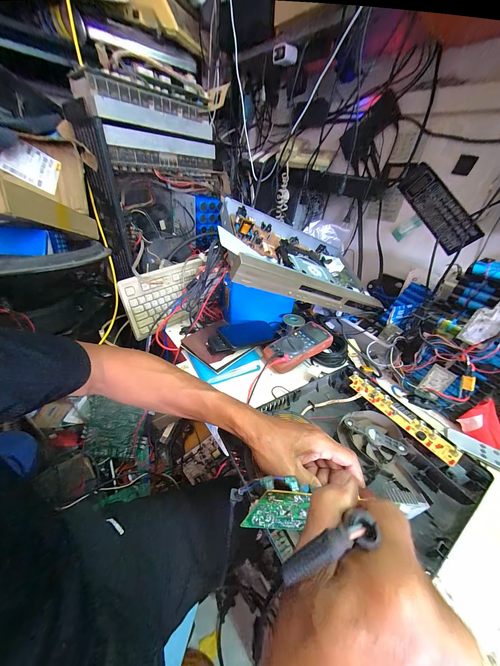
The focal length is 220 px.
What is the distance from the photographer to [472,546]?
0.994 feet

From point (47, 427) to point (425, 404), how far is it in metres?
0.981

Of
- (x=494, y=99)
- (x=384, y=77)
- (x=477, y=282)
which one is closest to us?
(x=477, y=282)

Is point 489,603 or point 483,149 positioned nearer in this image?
point 489,603

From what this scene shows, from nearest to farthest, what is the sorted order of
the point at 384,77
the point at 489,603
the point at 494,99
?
the point at 489,603 < the point at 494,99 < the point at 384,77

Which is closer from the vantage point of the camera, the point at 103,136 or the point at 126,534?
the point at 126,534

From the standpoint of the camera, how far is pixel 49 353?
0.265 metres

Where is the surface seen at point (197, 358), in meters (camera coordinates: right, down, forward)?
(-0.119, 0.058, 0.503)

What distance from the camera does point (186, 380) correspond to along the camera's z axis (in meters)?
0.329

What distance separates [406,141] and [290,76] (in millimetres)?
369

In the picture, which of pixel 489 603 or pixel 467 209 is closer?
pixel 489 603

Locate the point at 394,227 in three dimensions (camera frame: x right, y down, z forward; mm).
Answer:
(416, -306, 643)

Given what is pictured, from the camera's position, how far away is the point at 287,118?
0.767m

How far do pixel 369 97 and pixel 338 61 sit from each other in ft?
0.504

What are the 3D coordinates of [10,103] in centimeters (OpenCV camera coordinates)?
(-47.0, -45.1, 43.7)

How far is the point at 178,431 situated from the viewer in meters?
0.759

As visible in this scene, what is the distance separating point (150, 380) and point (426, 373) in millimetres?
546

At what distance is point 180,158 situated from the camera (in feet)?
2.106

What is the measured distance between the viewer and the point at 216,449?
72.7cm

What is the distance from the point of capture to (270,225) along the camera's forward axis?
610mm

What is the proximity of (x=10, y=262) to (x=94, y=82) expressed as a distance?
16.72 inches

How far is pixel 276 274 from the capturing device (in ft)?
1.421

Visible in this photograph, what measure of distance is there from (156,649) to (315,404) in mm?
418
